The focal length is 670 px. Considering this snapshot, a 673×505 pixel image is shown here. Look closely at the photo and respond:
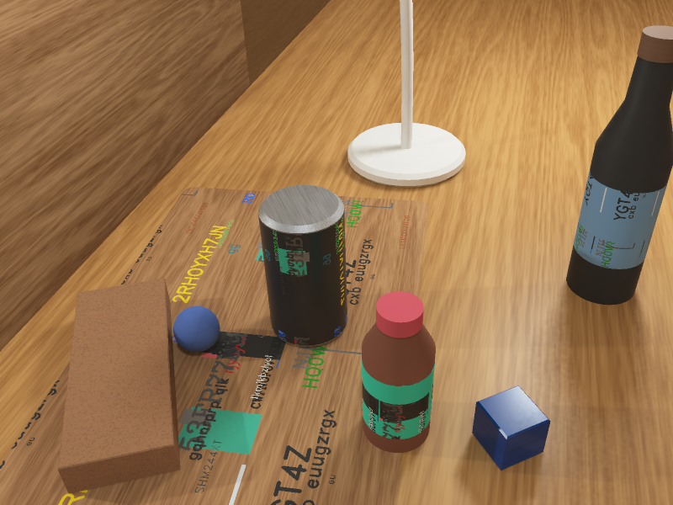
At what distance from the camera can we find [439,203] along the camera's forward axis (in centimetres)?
73.8

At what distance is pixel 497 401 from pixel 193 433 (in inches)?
8.65

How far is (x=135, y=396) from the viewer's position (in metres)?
0.49

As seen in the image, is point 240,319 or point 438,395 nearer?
point 438,395

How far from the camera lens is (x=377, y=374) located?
17.17 inches

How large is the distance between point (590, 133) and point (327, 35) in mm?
528

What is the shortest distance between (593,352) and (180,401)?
0.33 metres

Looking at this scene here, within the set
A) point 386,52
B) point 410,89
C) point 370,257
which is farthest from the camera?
point 386,52

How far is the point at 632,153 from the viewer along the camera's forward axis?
0.51 metres

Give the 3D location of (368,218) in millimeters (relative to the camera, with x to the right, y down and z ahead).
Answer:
(34, -36, 718)

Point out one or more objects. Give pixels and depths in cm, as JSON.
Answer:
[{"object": "block", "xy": [510, 427], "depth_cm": 44.8}, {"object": "bottle", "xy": [627, 180], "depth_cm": 52.4}, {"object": "can", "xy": [304, 263], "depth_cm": 50.8}, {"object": "ball", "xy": [196, 329], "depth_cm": 54.0}]

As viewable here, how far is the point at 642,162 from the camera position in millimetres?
513

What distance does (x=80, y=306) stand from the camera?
0.57m

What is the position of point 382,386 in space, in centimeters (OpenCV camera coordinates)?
(3.0, 8.7, 44.0)

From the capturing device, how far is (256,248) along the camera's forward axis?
0.68 meters

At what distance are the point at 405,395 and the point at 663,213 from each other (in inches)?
16.67

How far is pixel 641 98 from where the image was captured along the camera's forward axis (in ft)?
1.64

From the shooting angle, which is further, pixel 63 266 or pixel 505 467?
pixel 63 266
